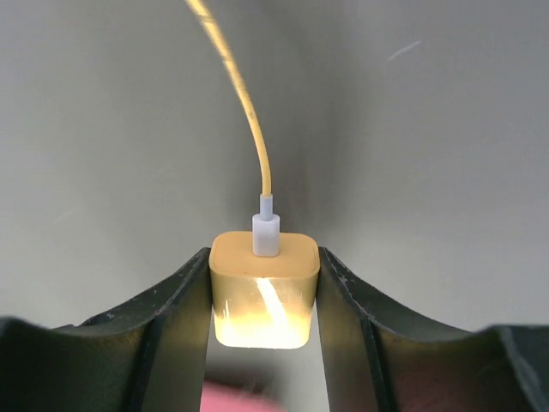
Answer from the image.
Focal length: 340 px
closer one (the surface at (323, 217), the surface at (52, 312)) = The surface at (323, 217)
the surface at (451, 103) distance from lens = 125 millimetres
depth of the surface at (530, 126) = 125 millimetres
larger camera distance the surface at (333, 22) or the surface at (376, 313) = The surface at (333, 22)
